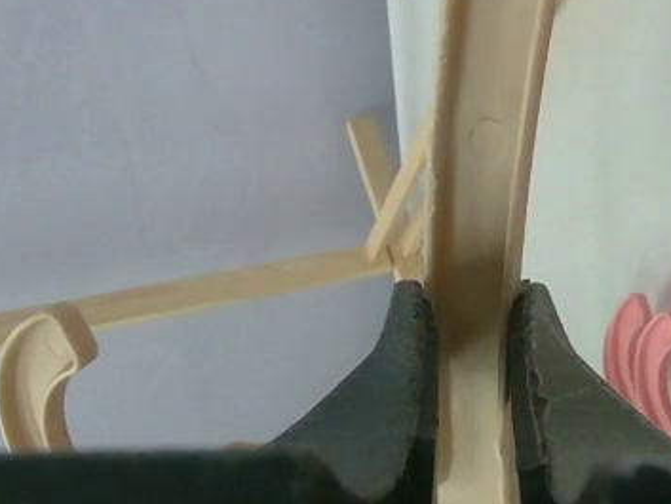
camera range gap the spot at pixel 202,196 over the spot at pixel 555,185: 270 mm
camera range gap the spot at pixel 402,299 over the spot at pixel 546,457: 54 mm
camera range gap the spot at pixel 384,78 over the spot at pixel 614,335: 352 mm
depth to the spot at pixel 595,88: 406 mm
